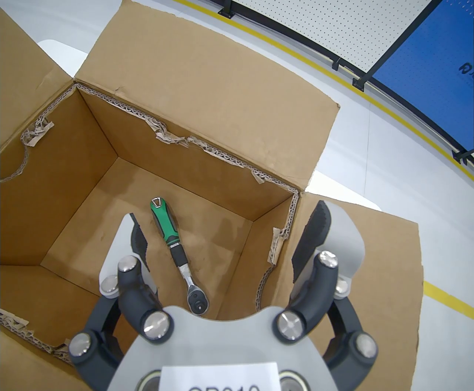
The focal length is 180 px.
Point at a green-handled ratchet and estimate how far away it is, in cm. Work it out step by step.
Position in the image: (198, 303)
Endpoints: (156, 197), (202, 314)
Size in the image = √((202 − 156)² + (314 − 197)²) = 126 px
Physical size ≈ 19.6 cm
Depth = focal length × physical size ÷ size in the image = 180 × 19.6 ÷ 126 = 28.0 cm
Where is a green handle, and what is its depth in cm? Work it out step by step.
Position in the image: (162, 215)
Endpoints: (154, 198), (174, 243)
Size in the image = √((174 − 154)² + (243 − 198)²) = 49 px
Physical size ≈ 8.3 cm
Depth = focal length × physical size ÷ size in the image = 180 × 8.3 ÷ 49 = 30.5 cm
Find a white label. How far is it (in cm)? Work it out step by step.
Position in the image: (246, 376)
Endpoints: (160, 376), (278, 376)
Size in the image = 278 − 160 = 118 px
Physical size ≈ 3.2 cm
Depth = focal length × physical size ÷ size in the image = 180 × 3.2 ÷ 118 = 4.9 cm
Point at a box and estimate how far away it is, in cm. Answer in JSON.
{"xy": [172, 110], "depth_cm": 19.7}
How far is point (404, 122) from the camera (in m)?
1.639
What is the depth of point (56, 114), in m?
0.189
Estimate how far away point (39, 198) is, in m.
0.214
